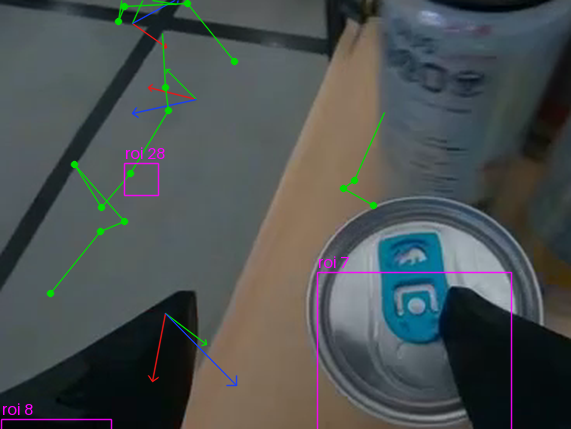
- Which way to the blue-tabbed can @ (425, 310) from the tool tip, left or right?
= right
